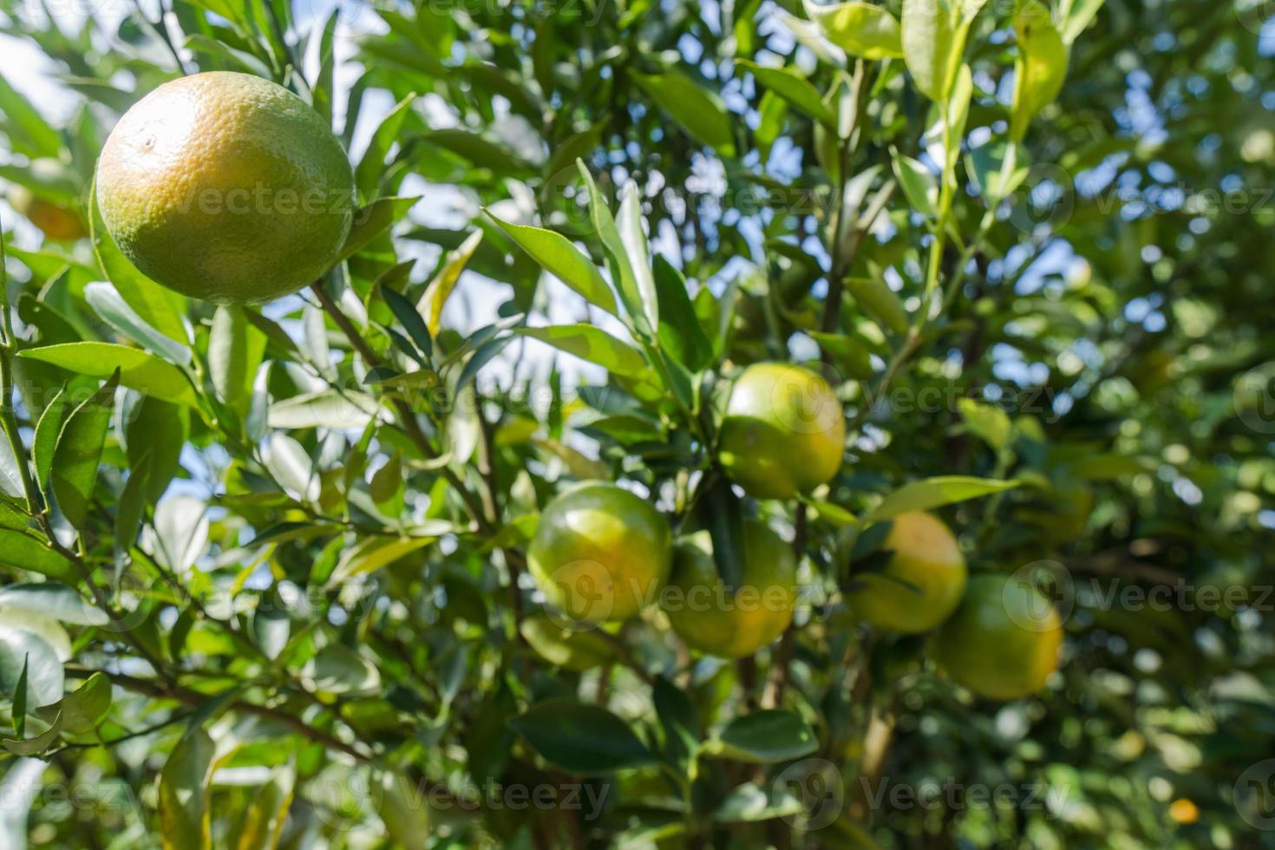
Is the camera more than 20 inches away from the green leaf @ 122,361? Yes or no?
No
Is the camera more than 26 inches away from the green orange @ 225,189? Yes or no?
No
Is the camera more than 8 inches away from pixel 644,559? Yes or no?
Yes
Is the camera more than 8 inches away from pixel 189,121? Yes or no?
Yes
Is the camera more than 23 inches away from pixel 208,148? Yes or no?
No
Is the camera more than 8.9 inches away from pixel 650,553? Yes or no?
Yes
